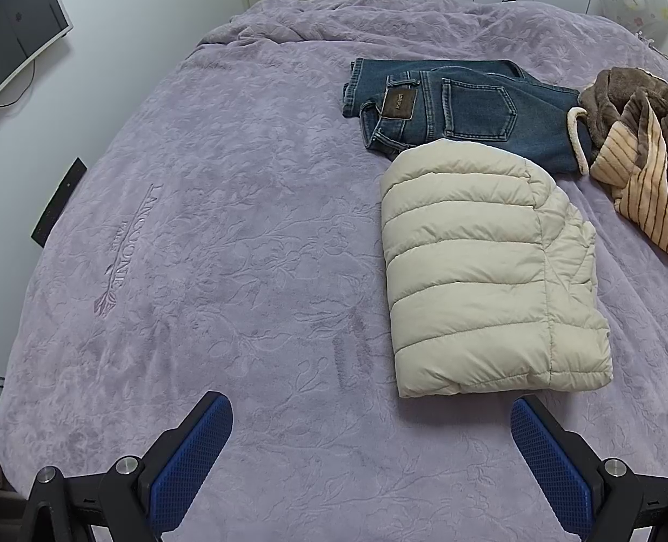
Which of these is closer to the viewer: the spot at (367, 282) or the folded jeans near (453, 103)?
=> spot at (367, 282)
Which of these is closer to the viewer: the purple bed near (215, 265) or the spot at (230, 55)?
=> purple bed near (215, 265)
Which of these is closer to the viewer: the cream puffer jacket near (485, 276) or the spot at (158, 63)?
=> cream puffer jacket near (485, 276)
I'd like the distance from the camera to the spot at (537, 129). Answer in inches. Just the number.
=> 18.0
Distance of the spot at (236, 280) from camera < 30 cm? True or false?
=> false
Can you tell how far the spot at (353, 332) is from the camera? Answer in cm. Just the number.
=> 37.1
